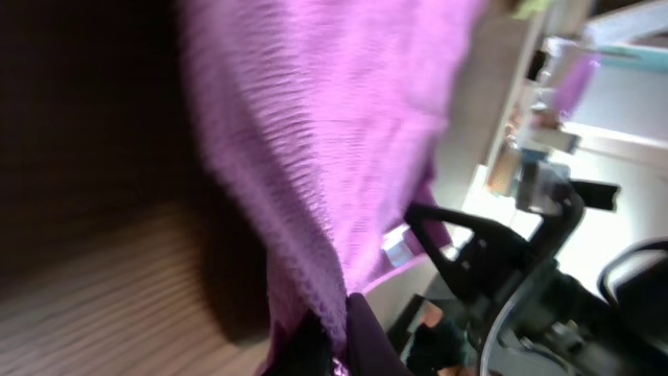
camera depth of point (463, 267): 10 inches.
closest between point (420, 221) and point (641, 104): Point (420, 221).
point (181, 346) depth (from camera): 4 inches.
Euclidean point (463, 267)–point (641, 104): 120 inches.
